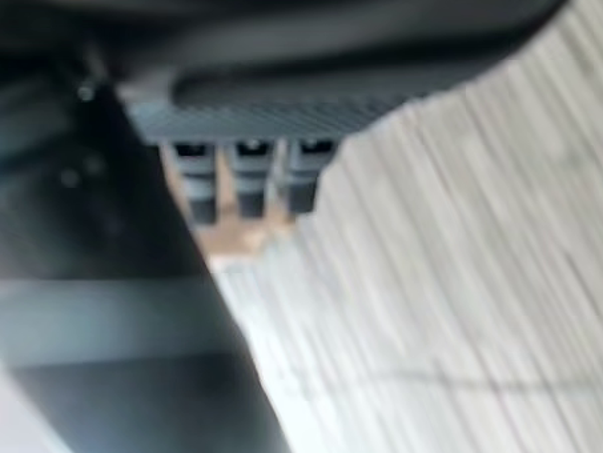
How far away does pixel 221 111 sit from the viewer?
0.079 meters

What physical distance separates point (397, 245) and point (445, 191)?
156 mm

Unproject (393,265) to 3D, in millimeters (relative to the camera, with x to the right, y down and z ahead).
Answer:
(191, 83, 883)

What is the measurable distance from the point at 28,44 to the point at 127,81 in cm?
1.5

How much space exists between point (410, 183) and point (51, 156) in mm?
778

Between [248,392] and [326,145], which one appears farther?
[326,145]

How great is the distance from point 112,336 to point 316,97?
0.185 ft

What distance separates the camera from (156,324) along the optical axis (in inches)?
2.78

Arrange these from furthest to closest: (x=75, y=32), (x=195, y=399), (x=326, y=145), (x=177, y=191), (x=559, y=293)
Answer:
(x=559, y=293) → (x=177, y=191) → (x=326, y=145) → (x=195, y=399) → (x=75, y=32)

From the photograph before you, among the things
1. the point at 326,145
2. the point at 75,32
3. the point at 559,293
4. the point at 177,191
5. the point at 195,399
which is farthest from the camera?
the point at 559,293

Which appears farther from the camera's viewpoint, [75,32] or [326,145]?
[326,145]

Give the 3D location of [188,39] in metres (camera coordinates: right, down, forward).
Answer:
(-0.017, -0.029, 0.059)

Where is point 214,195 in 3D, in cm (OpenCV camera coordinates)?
(-3.4, -1.2, 15.2)

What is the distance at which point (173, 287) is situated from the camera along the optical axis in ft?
0.239

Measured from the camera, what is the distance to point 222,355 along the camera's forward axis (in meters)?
0.081

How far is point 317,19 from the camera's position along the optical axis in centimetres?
5.9

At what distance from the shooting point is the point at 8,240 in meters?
0.061

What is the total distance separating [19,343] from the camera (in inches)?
2.58

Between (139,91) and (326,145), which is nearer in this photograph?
(139,91)

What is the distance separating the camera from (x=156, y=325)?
7.1 cm

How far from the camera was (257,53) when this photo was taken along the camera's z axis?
2.47 inches

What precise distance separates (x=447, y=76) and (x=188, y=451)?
0.282 feet
